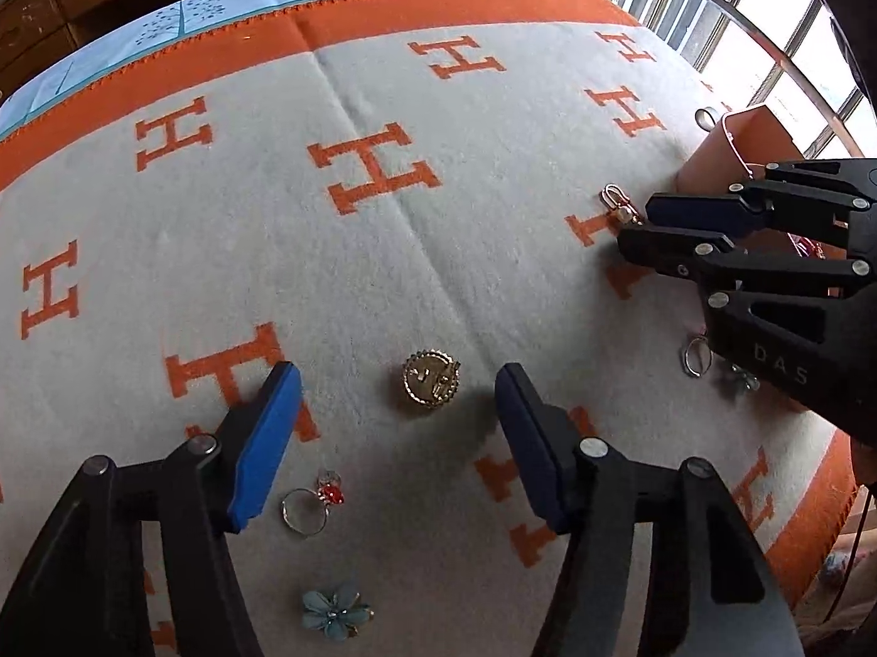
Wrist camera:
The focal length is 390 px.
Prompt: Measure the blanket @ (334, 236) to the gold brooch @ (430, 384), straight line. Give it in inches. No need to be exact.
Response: roughly 3 inches

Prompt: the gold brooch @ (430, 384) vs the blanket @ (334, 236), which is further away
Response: the blanket

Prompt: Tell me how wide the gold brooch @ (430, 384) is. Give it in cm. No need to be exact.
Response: roughly 2 centimeters

